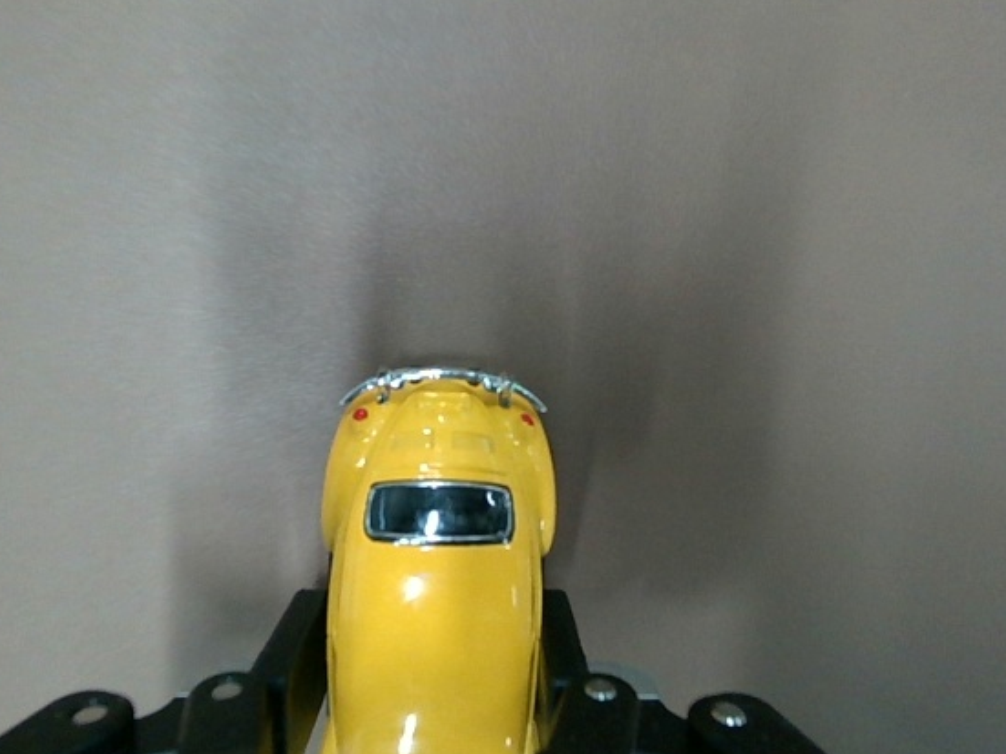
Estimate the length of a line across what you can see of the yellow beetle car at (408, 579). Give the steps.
Actual size ≈ 3.8 cm
Endpoints: (331, 578), (541, 582)
Apparent size = √((541 − 331)² + (582 − 578)²) = 210 px
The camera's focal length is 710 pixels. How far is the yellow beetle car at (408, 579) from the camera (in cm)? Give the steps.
Distance from the camera = focal length × actual size / apparent size = 710 × 3.8 / 210 = 12.8 cm
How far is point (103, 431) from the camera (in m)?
0.16
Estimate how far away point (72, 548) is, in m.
0.16
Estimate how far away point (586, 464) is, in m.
0.17
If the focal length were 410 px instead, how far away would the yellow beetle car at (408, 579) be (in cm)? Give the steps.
Distance from the camera = focal length × actual size / apparent size = 410 × 3.8 / 210 = 7.4 cm
